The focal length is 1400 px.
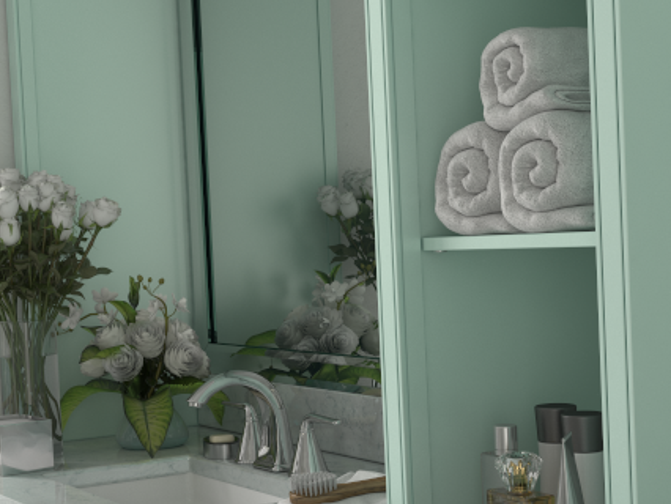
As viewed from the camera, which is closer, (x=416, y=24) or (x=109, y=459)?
(x=416, y=24)

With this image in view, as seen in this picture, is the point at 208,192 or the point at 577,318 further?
the point at 208,192

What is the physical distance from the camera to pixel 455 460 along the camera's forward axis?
6.64ft

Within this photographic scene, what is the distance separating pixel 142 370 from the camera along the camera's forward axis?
10.1 ft

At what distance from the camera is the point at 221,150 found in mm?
3316

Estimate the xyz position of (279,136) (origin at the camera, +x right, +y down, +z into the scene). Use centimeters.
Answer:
(-12, -25, 309)

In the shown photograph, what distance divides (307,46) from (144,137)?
0.61 meters

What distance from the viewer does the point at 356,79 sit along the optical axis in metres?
2.82

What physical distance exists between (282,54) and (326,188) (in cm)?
34

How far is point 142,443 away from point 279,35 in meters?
0.93

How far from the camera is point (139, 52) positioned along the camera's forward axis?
3391mm

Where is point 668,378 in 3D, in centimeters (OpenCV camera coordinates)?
(38, 15, 163)

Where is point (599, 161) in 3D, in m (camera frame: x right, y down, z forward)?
(0.30, -0.10, 1.63)

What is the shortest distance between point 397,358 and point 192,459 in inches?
44.3

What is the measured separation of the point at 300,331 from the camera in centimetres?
305

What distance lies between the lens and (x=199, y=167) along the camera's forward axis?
3.39 metres

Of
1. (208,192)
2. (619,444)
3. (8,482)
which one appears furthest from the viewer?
(208,192)

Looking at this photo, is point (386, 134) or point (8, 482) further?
point (8, 482)

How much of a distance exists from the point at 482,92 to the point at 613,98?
0.31 meters

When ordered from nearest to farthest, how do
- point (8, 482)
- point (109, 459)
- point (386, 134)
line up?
point (386, 134)
point (8, 482)
point (109, 459)

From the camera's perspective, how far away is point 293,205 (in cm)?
305

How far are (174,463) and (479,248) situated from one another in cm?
131

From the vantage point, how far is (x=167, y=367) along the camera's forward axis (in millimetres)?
3069
